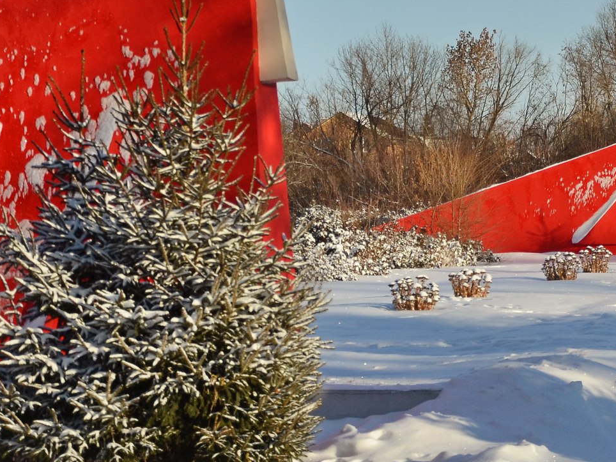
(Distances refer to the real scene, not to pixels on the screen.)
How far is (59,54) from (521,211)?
2047cm

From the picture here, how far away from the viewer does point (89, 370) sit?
6.25 m

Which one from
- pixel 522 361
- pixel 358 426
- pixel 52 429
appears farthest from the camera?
pixel 522 361

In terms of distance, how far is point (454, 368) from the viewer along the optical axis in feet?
35.7

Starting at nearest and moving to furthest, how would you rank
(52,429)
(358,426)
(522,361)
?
(52,429), (358,426), (522,361)

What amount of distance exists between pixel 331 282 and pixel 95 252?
53.6ft

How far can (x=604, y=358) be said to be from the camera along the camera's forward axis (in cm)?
1053

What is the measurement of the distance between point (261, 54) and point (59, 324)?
332cm

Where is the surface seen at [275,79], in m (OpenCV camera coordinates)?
(-0.24, -1.17, 9.11)

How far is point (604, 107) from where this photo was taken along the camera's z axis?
57253 millimetres

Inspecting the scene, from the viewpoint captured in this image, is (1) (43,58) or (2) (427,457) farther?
(1) (43,58)

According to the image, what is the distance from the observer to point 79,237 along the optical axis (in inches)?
257

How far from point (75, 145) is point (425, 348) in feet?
21.1

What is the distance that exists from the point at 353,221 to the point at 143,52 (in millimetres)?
21315

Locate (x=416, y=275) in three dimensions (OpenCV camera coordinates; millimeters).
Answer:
(2163, 882, 23065)

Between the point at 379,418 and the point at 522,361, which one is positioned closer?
the point at 379,418

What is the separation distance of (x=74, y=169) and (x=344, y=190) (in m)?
29.9

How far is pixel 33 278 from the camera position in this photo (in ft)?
21.1

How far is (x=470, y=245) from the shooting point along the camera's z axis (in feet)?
89.2

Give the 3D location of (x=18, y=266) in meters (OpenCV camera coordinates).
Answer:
(-1.55, 0.19, 6.57)

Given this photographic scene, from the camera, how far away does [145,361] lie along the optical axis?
625 centimetres

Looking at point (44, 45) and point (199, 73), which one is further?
point (44, 45)

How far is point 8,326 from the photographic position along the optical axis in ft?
20.4
